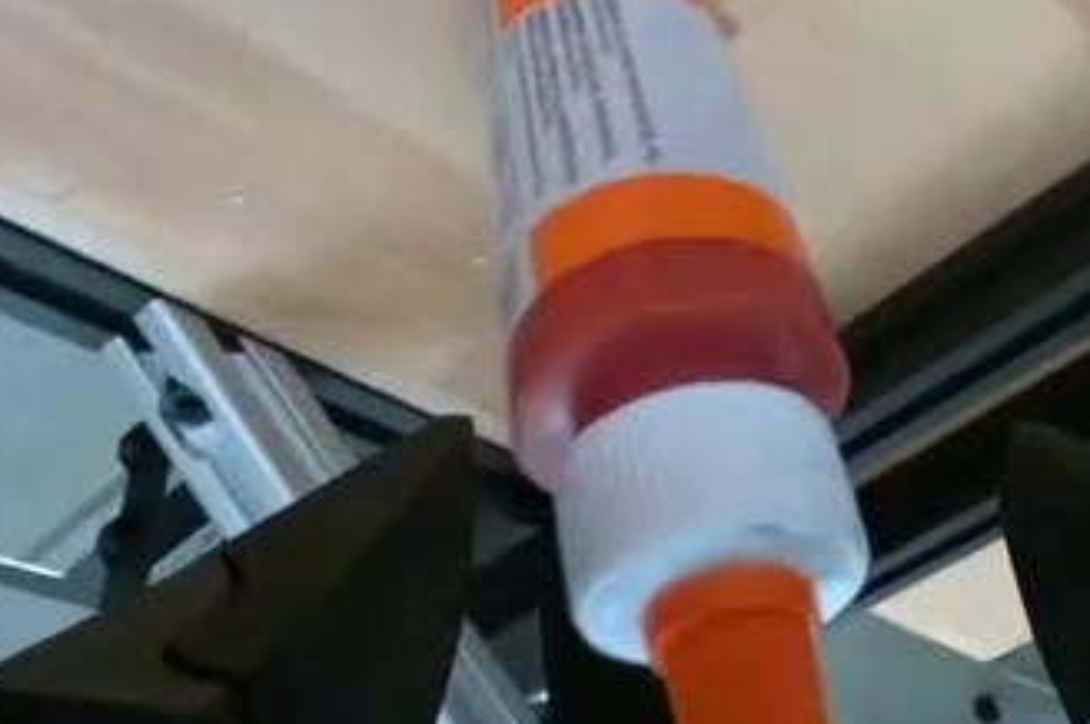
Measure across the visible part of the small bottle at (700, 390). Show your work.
Actual size ≈ 3.3 cm
Endpoints: (514, 413), (844, 374)
Size in pixels = √((844 - 514)² + (413 - 374)²) = 332 px
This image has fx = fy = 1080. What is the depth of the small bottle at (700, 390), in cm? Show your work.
Distance from the camera = focal length × actual size / size in pixels = 1080 × 3.3 / 332 = 10.7 cm
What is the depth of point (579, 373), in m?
0.104
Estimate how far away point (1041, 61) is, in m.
0.190
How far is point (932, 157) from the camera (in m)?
0.203
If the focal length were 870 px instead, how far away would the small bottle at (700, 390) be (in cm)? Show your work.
Distance from the camera = focal length × actual size / size in pixels = 870 × 3.3 / 332 = 8.6 cm
